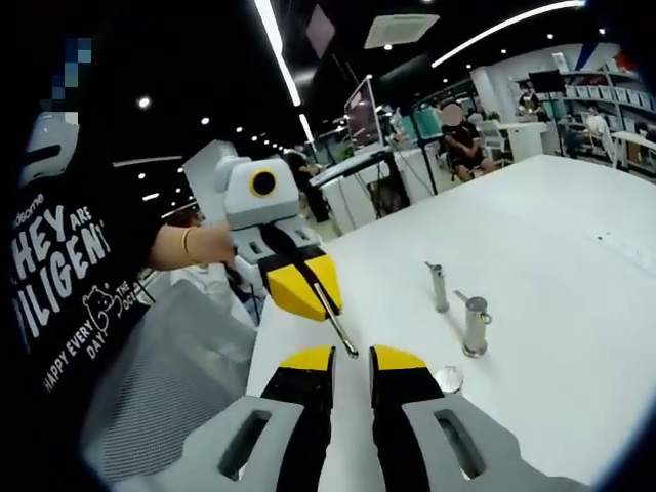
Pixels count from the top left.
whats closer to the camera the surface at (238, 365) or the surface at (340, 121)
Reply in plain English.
Between the surface at (238, 365) and the surface at (340, 121), the one more in the foreground is the surface at (238, 365).

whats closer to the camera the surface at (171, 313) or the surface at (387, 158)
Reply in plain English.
Between the surface at (171, 313) and the surface at (387, 158), the one more in the foreground is the surface at (171, 313).

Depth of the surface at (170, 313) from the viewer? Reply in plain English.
The surface at (170, 313) appears at a camera distance of 24.2 centimeters.

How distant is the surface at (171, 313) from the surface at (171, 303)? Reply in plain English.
Between the surface at (171, 303) and the surface at (171, 313), the distance is 1.8 centimeters.

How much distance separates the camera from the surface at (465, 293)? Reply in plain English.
The camera is separated from the surface at (465, 293) by 24.0 centimeters.

